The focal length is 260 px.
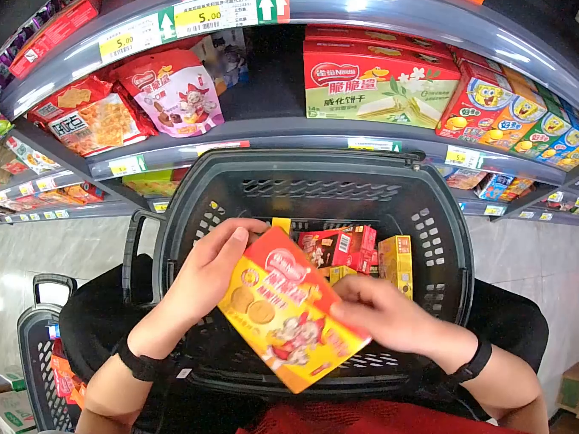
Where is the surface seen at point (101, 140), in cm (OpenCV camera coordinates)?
(-36.6, -16.3, 40.4)

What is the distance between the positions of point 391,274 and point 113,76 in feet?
2.023

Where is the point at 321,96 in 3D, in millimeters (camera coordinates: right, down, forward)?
(51, -185, 368)

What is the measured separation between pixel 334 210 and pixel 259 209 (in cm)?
17.8

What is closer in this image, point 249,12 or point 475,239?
point 249,12

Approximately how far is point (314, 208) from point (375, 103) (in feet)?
0.981

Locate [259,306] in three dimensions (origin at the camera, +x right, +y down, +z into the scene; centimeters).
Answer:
(-2.7, 8.3, 23.2)

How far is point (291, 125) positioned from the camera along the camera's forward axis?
1.385 ft

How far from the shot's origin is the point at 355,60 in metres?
0.298

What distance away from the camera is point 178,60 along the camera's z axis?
1.002ft

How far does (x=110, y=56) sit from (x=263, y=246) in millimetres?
262

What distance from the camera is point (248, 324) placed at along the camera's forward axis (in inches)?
9.13

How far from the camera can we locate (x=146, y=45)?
186 mm

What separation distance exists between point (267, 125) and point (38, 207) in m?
1.087

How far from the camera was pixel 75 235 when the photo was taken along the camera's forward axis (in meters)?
0.862

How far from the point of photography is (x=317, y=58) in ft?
0.999

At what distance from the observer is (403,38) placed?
0.303 metres

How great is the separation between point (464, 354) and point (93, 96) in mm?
596

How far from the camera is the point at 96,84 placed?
270 millimetres
